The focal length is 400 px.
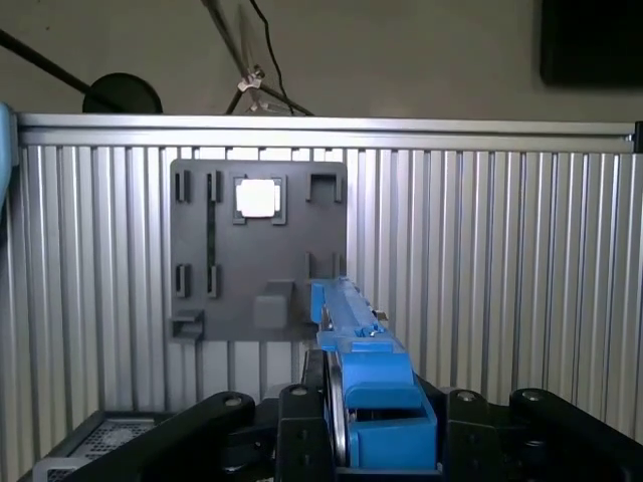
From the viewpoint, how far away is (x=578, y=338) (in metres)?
0.50

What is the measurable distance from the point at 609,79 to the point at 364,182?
1275 millimetres

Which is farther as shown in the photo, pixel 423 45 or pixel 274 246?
pixel 423 45

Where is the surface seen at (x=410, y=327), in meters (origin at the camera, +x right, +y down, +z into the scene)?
(0.110, 0.100, 0.491)

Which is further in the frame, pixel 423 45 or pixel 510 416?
pixel 423 45

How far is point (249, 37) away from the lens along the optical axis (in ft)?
4.20

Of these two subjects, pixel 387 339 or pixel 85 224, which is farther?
pixel 85 224

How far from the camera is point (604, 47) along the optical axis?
50.45 inches

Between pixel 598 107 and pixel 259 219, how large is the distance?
1378 mm

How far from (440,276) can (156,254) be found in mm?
347

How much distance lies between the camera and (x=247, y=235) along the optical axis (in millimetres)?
473

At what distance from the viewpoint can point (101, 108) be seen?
1.22 metres

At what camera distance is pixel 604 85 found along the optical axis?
4.247 ft

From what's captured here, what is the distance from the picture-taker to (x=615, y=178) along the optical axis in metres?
0.50

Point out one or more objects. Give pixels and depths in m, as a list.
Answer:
- disk [338,414]: 0.114 m

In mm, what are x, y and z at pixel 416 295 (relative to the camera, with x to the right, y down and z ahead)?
(118, 61, 491)

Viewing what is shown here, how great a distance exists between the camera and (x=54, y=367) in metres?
0.48

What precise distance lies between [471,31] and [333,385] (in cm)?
149.3
